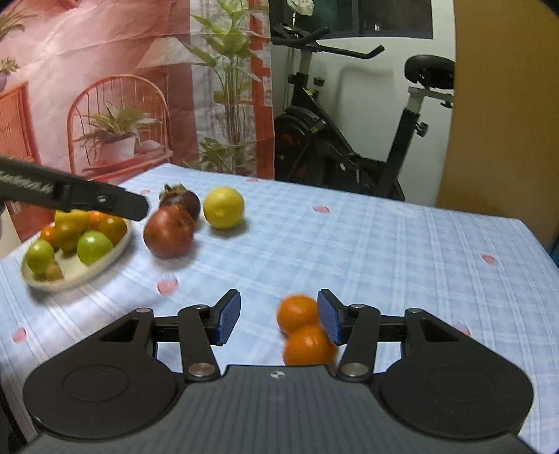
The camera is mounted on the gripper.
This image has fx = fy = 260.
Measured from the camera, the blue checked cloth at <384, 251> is 30.9 cm away.
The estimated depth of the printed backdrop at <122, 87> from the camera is 74.2 cm.
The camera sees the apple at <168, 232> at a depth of 27.6 cm.
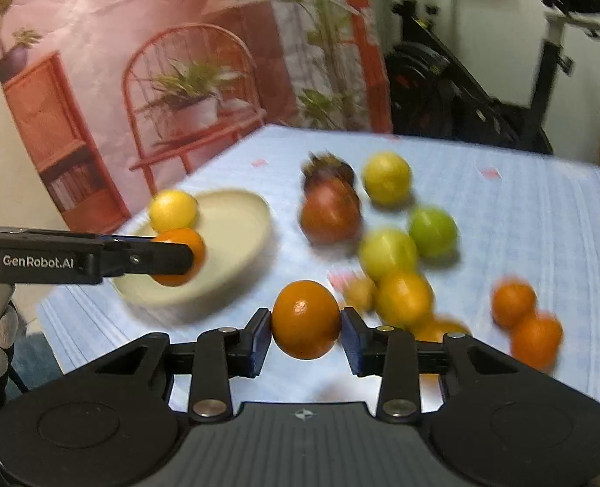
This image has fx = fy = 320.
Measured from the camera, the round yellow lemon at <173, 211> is 37.2 cm away.
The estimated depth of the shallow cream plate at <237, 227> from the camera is 37.6 cm.
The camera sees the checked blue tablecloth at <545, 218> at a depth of 27.8 cm.
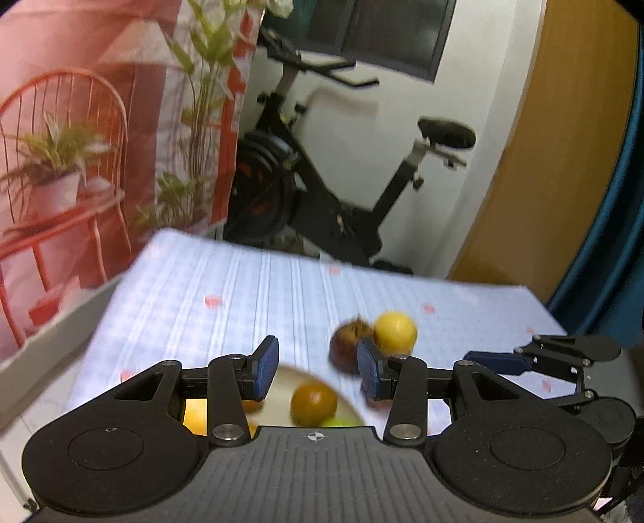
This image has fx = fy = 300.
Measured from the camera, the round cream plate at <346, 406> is 25.7 cm away.
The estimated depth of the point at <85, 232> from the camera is 60.4 cm.
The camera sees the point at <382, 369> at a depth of 10.5 cm.
